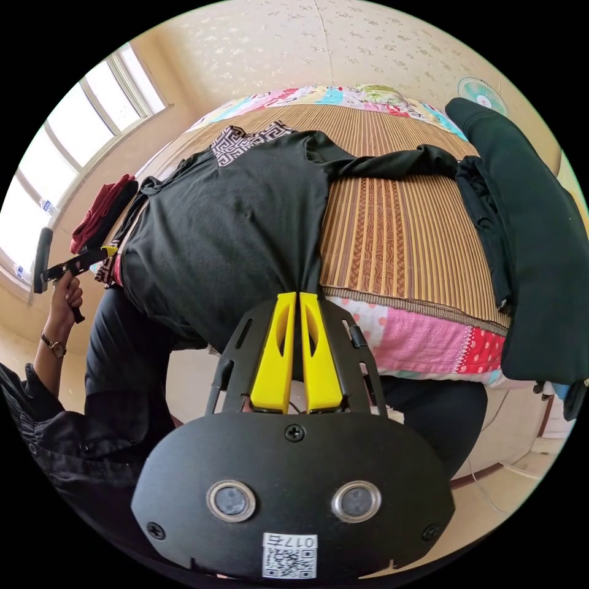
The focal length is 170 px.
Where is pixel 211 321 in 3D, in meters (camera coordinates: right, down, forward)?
(-0.107, 0.026, 0.209)

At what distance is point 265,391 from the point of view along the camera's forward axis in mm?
62

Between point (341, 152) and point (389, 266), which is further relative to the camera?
point (341, 152)

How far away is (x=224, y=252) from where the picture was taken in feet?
0.702

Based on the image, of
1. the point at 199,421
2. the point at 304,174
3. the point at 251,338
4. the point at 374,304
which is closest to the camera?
the point at 199,421

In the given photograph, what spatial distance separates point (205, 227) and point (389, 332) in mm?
293

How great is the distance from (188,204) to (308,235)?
25.5cm

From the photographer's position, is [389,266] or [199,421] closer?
[199,421]

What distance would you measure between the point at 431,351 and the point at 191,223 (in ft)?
1.297

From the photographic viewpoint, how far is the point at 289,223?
0.216 m

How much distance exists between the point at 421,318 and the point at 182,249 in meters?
0.338

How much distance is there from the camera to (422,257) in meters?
0.175

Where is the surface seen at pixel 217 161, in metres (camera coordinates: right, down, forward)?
(-0.178, -0.325, 0.297)

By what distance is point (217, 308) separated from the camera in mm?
205

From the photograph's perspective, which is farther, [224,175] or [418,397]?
[224,175]

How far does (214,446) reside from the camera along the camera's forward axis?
38 millimetres

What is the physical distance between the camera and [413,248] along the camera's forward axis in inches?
7.13

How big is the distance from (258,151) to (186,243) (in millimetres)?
253

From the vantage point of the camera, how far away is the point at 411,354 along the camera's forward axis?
160mm

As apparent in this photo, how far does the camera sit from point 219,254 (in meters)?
0.214

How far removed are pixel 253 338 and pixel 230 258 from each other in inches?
6.24

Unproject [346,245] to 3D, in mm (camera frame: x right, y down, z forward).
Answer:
(66, -69, 202)

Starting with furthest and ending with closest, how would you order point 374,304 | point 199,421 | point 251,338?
point 374,304, point 251,338, point 199,421
